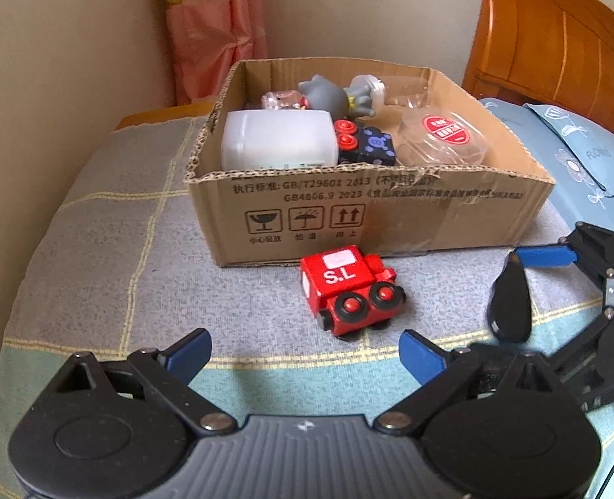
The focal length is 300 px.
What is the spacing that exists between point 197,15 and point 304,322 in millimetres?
680

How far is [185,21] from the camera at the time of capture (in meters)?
0.493

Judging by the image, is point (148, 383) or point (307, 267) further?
point (307, 267)

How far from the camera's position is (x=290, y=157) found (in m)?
0.209

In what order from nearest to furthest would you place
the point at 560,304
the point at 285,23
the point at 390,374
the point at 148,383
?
1. the point at 148,383
2. the point at 390,374
3. the point at 560,304
4. the point at 285,23

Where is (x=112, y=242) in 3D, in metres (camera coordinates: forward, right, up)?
(0.214, -0.160, 0.007)

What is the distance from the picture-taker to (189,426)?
5.7 cm

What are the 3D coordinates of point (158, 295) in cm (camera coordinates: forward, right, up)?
(18.9, -10.2, -3.1)

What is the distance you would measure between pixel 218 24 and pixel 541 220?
0.700 m

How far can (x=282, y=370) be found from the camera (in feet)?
0.535

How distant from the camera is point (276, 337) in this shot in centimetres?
17.5

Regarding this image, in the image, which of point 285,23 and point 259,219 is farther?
point 285,23

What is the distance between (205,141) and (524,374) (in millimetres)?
195

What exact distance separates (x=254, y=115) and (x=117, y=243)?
0.151 metres

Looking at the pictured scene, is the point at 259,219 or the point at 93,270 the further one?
the point at 93,270

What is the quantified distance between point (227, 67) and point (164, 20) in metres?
0.223

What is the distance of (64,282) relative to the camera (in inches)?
7.31

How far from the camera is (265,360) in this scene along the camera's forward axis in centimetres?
16.7

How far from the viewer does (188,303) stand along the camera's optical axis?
18.6cm

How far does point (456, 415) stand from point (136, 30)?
711mm

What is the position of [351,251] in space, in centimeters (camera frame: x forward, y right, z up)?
(18.3, 2.7, -0.1)

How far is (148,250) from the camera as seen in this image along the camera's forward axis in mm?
211

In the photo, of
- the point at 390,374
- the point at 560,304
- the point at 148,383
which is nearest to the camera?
the point at 148,383
